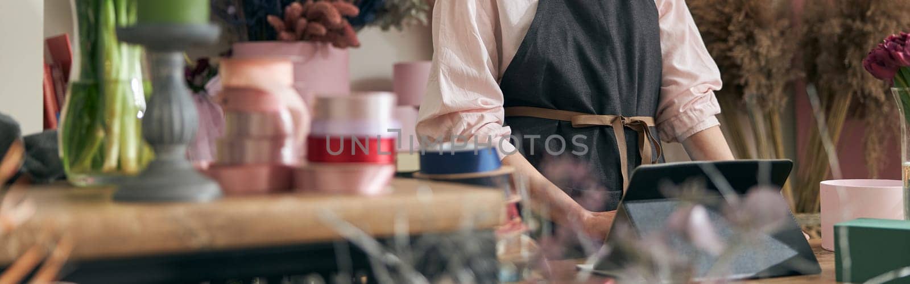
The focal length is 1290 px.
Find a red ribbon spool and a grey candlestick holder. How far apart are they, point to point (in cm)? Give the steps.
Red ribbon spool: pixel (350, 149), depth ≈ 147.5 cm
Grey candlestick holder: pixel (168, 117), depth ≈ 142.1 cm
Offset in the image plane ≈ 19.9 cm
Depth offset = 147.5 − 142.1 = 5.4 cm
Total distance = √(offset in the image plane² + depth offset²) = √(19.9² + 5.4²) = 20.6 cm
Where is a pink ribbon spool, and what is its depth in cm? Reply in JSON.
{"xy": [344, 178], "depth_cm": 146.9}
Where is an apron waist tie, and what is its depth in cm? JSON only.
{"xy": [602, 121], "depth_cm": 288.6}
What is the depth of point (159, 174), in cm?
140.6
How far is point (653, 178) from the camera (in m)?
1.861
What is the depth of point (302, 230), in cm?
139.1
